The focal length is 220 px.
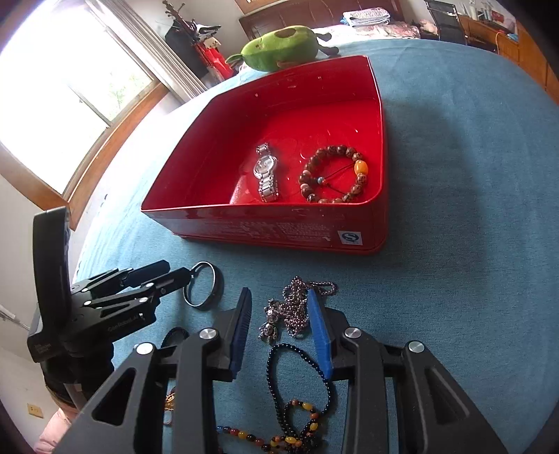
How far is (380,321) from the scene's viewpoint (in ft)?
0.42

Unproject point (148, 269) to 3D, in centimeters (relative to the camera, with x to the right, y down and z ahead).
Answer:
(-14.6, 3.5, 20.6)

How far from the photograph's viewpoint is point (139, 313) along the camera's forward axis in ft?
0.40

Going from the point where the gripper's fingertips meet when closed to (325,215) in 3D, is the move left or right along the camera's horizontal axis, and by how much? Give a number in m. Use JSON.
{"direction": "right", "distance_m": 0.025}

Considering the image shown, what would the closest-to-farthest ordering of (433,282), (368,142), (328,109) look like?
(433,282) < (368,142) < (328,109)

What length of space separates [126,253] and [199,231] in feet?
0.76

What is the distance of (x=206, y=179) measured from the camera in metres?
0.29

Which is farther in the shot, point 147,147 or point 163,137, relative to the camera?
point 147,147

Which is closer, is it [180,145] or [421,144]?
[421,144]

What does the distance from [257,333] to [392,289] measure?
111mm

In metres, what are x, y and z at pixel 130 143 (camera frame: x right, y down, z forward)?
(-1.148, -0.726, 1.241)

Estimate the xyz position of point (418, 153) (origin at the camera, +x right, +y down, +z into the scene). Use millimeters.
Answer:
(137, -83, 167)

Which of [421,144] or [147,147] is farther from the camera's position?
[147,147]

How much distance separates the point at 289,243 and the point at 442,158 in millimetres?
171

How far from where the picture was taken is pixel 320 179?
196 mm

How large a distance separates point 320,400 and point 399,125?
0.27m

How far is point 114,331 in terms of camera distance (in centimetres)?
10.4

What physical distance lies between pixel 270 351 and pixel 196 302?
0.10 m

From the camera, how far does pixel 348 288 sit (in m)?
0.15

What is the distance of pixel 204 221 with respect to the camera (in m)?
0.18

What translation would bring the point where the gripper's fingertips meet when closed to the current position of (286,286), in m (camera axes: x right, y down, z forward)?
(0.005, 0.003, 0.041)

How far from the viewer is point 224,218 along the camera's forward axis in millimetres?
160

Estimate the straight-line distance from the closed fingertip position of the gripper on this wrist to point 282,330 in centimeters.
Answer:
4.5

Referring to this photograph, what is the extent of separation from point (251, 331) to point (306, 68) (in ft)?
1.02

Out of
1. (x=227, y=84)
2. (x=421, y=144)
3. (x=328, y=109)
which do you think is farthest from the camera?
(x=227, y=84)

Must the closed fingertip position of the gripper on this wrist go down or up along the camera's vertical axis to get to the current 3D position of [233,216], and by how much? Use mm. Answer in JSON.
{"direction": "up", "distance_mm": 52}

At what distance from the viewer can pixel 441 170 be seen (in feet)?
0.49
